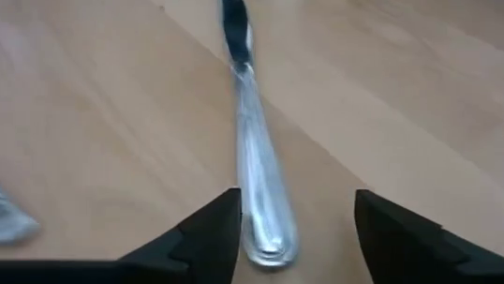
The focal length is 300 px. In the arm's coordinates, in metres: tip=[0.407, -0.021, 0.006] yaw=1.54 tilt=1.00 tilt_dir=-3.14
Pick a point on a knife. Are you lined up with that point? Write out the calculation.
Knife: pixel (250, 144)
Going straight down, the gripper lands at: (299, 217)
Error right in the image ~ -0.021 m
Error up in the image ~ 0.034 m
Image right, in the arm's axes = (cos(yaw), sin(yaw)) = (cos(1.54), sin(1.54)) = (0.031, 1.000)
Image up, in the arm's axes = (-sin(yaw), cos(yaw)) = (-1.000, 0.031)
Move = error right * image right + error up * image up = -0.021 * (0.031, 1.000) + 0.034 * (-1.000, 0.031) = (-0.035, -0.020) m
Target = tip + move = (0.407, -0.021) + (-0.035, -0.020) = (0.372, -0.041) m
Distance to move = sqrt((-0.035)**2 + (-0.020)**2) = 0.040 m
Lined up (within 0.02 m)? 0.040 >= 0.02, so no
